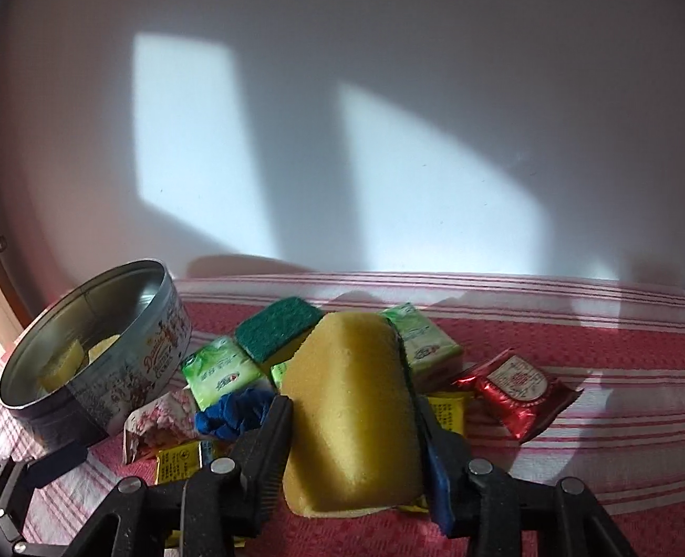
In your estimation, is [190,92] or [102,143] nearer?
[190,92]

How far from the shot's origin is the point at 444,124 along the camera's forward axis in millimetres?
266

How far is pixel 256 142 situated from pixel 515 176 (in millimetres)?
265

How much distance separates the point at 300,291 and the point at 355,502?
0.944 ft

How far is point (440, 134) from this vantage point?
0.892 ft

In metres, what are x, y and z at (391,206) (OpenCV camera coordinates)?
(0.049, -0.074, 0.325)

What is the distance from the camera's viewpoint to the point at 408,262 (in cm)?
35.3

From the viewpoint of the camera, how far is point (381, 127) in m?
0.285

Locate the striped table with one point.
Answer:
(634,432)

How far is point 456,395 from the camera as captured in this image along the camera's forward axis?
0.598 ft

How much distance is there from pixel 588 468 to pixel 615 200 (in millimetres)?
260

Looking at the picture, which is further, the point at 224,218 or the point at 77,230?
the point at 77,230

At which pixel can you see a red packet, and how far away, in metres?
(516, 390), 0.165 metres

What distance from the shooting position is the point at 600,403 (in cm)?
16.3

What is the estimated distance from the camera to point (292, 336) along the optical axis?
244 millimetres

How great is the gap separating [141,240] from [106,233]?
103 millimetres

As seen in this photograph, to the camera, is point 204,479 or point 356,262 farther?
point 356,262

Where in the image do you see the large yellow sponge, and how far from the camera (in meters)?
(353, 411), 0.089 meters

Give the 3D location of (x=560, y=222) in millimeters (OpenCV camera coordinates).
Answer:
(219, -64, 274)

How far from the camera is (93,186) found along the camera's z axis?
42.2 cm
